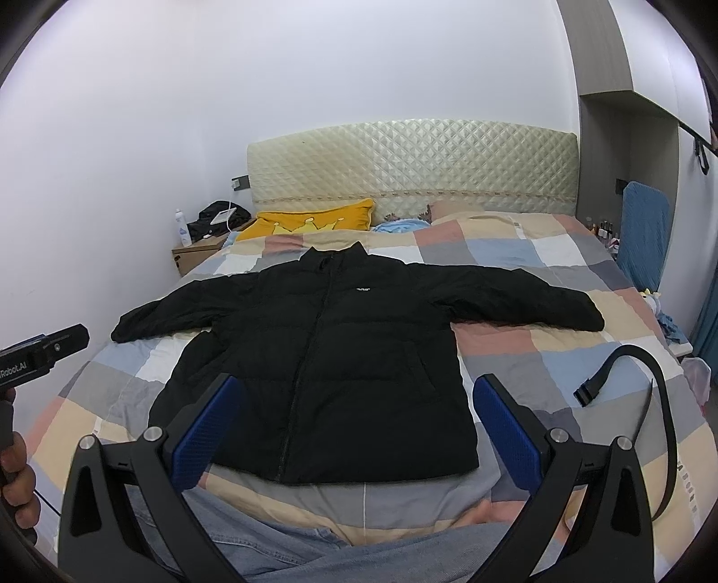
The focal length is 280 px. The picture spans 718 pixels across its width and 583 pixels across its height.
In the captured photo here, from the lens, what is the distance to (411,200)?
1244 millimetres

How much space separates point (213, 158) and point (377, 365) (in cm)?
169.6

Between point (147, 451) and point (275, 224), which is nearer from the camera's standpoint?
point (147, 451)

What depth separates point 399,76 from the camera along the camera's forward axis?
3.323ft

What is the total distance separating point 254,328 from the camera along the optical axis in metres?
0.60

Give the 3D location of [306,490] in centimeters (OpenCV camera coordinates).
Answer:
(-6.9, 27.1, 30.8)

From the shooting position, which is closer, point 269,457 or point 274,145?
point 269,457

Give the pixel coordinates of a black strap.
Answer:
[665,403]

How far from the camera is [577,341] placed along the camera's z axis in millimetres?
477

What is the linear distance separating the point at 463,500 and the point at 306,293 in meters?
0.59

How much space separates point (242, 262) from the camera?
1.04m

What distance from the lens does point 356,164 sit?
1.22 metres

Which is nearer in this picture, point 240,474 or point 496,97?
point 240,474

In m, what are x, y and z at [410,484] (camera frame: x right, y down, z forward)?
(0.073, 0.254, 0.302)

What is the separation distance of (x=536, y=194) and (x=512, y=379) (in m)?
1.04

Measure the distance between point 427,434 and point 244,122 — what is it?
5.585ft

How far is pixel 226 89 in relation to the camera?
3.862 ft

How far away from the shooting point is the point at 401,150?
3.764 ft
